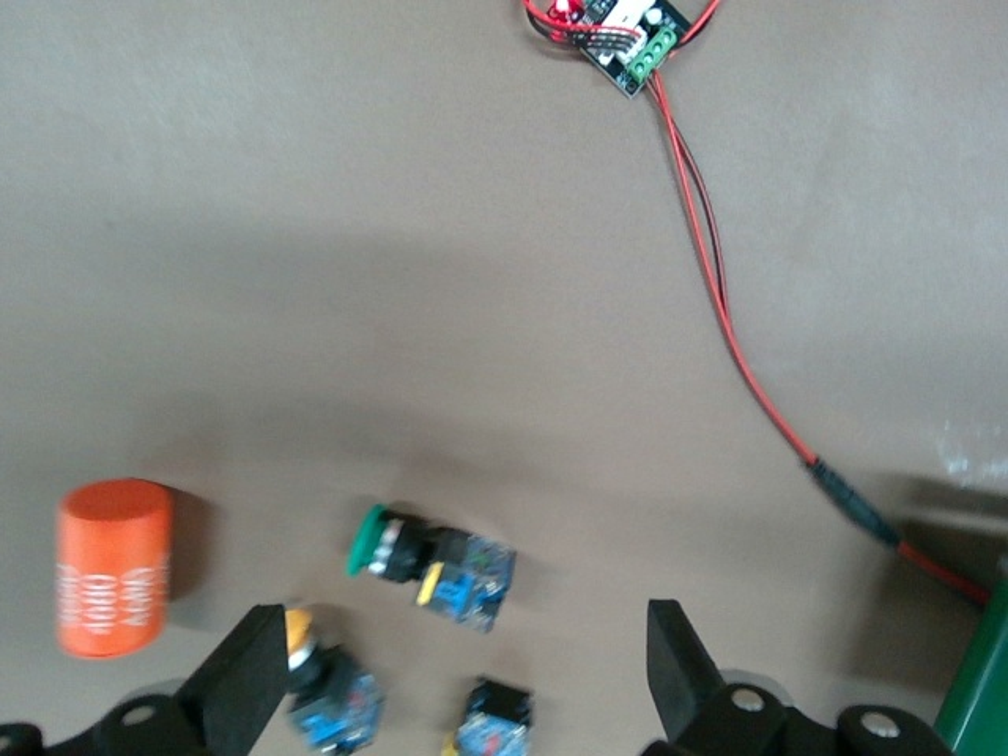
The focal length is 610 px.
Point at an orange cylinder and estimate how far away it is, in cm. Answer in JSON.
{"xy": [114, 523], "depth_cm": 29.4}
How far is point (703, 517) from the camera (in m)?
0.31
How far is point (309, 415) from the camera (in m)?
0.31
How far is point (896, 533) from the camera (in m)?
0.30
